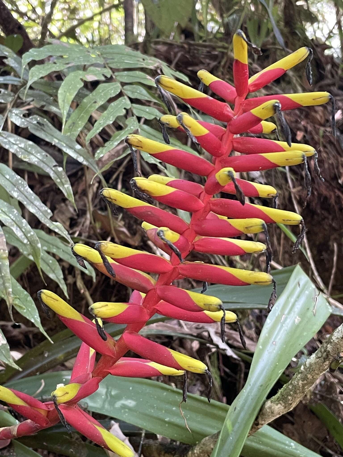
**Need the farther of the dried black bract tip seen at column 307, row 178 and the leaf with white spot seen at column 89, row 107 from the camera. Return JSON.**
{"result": "leaf with white spot"}

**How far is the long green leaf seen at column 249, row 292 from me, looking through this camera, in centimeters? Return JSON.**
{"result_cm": 68.6}

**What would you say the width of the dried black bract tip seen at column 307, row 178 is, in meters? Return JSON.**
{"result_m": 0.004}

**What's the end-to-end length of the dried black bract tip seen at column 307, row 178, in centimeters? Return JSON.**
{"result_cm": 4.1}

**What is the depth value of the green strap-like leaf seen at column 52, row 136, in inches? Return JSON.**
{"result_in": 28.2}

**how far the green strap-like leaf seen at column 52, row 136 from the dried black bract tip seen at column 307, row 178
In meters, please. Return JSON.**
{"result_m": 0.355}

